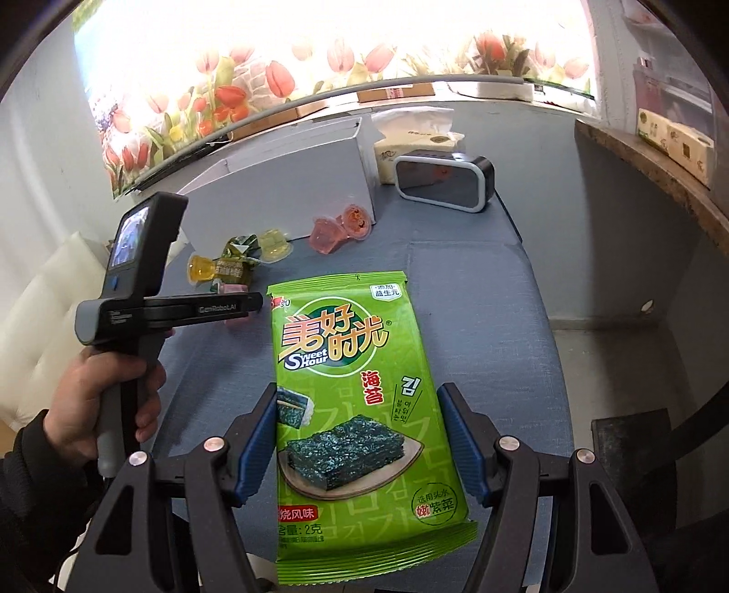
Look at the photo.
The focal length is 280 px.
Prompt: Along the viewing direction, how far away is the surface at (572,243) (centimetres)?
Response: Approximately 58.9 centimetres.

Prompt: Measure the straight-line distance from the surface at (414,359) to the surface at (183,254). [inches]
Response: Approximately 19.8 inches.

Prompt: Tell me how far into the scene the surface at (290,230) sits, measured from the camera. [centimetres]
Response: Approximately 36.2 centimetres.

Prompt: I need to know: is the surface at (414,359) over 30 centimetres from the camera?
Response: Nope.

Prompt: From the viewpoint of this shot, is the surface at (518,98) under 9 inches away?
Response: Nope.

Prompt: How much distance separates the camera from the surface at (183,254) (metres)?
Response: Approximately 0.447 metres.

